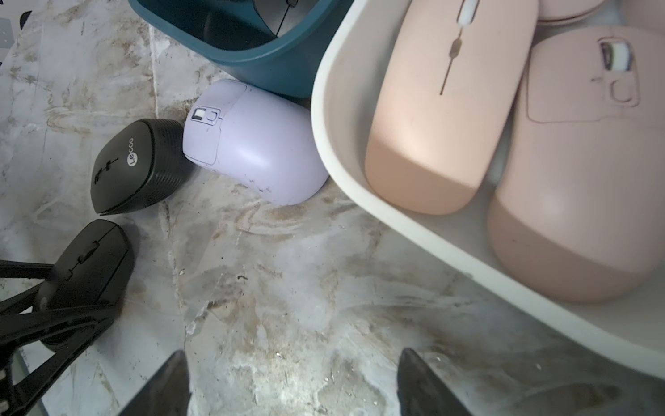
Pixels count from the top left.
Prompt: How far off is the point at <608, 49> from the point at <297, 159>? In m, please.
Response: 0.138 m

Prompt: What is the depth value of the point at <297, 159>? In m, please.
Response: 0.167 m

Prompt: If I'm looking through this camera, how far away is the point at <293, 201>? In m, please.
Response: 0.179 m

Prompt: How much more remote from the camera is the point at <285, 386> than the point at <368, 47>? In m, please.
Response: 0.032 m

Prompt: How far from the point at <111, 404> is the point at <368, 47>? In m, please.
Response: 0.274 m

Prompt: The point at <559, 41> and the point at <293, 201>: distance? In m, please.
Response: 0.142 m

